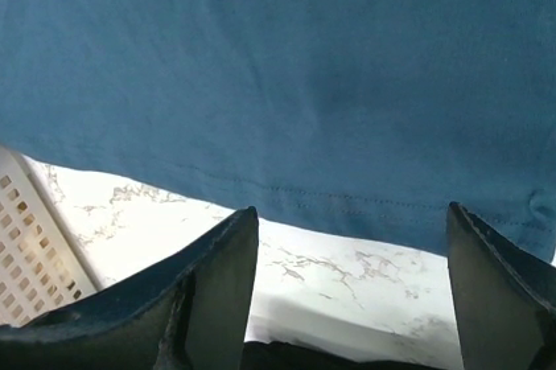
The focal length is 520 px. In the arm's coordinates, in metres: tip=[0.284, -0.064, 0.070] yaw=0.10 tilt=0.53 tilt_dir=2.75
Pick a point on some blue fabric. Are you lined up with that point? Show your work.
Blue fabric: at (312, 28)
Where the gripper would land: (423, 119)
Offset right in the image ≈ -0.044 m
Offset up in the image ≈ 0.028 m
Image right, in the arm's axes = (cos(yaw), sin(yaw)) = (cos(0.10), sin(0.10)) = (0.995, 0.100)
Image up, in the arm's axes = (-sin(yaw), cos(yaw)) = (-0.100, 0.995)
Move = offset right * image right + offset up * image up = -0.044 * (0.995, 0.100) + 0.028 * (-0.100, 0.995) = (-0.047, 0.023) m
Goal = tip + move = (0.284, -0.064) + (-0.047, 0.023) = (0.237, -0.041) m
Distance to move = sqrt((-0.047)^2 + 0.023^2) = 0.052 m
Lined up (within 0.02 m)? 0.052 >= 0.02, so no
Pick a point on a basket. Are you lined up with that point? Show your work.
Basket: at (3, 266)
Where the gripper would land: (423, 119)
Offset right in the image ≈ -0.250 m
Offset up in the image ≈ -0.148 m
Image right, in the arm's axes = (cos(yaw), sin(yaw)) = (cos(0.10), sin(0.10)) = (0.995, 0.100)
Image up, in the arm's axes = (-sin(yaw), cos(yaw)) = (-0.100, 0.995)
Move = offset right * image right + offset up * image up = -0.250 * (0.995, 0.100) + (-0.148) * (-0.100, 0.995) = (-0.234, -0.172) m
Goal = tip + move = (0.284, -0.064) + (-0.234, -0.172) = (0.050, -0.236) m
Distance to move = sqrt((-0.234)^2 + (-0.172)^2) = 0.290 m
Lined up (within 0.02 m)? 0.290 >= 0.02, so no
